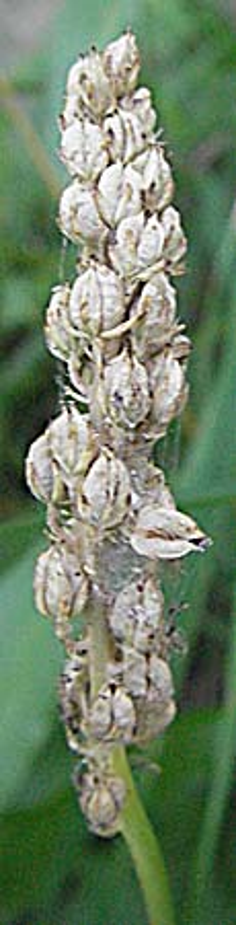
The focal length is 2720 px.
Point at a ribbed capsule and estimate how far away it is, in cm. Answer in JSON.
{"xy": [152, 315], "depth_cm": 25.5}
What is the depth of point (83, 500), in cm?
25.8
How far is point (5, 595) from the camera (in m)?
0.348
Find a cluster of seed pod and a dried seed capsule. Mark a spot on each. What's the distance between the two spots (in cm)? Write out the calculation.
Cluster of seed pod: pixel (113, 426), depth ≈ 25.8 cm
Dried seed capsule: pixel (74, 697), depth ≈ 27.7 cm
Gap across the image ≈ 2.8 cm
Depth gap = 27.7 − 25.8 = 1.9 cm
Distance = √(gap across the image² + depth gap²) = √(2.8² + 1.9²) = 3.4 cm
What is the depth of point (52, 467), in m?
0.260
